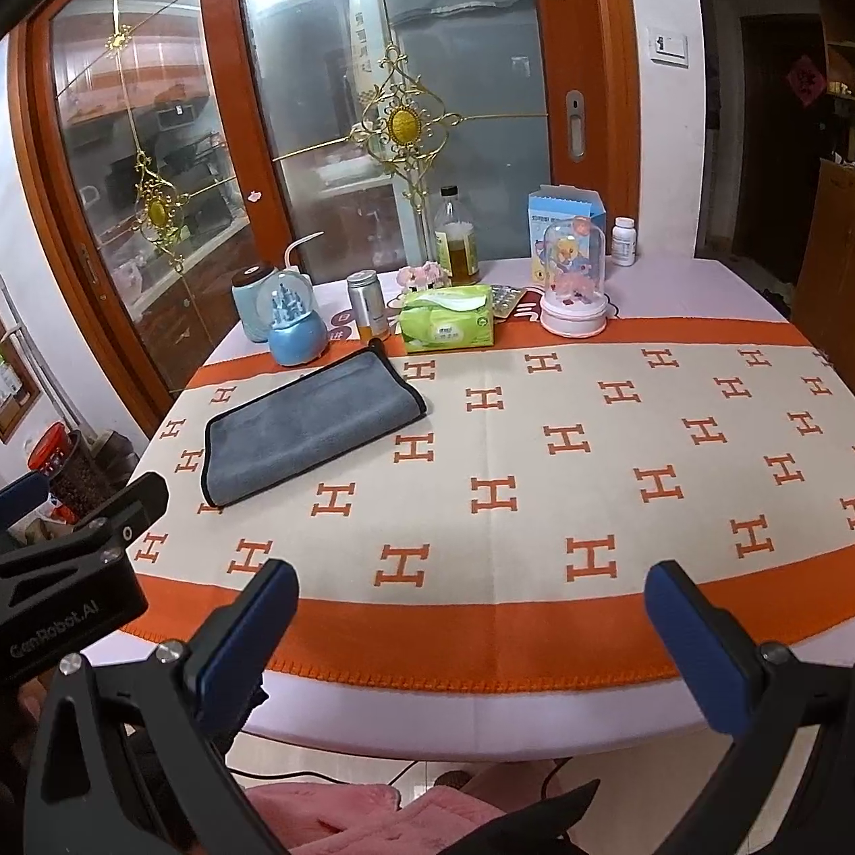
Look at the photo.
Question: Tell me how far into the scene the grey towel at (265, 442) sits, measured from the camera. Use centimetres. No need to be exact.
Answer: 49 cm, roughly.

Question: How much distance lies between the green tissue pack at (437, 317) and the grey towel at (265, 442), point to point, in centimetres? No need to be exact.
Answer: It comes to 29 cm.

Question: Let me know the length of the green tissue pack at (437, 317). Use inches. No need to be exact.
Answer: Around 5 in long.

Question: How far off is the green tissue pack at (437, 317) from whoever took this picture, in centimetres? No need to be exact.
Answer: Depth: 57 cm.

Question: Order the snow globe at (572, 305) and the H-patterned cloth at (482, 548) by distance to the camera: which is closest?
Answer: The H-patterned cloth is nearer the lens.

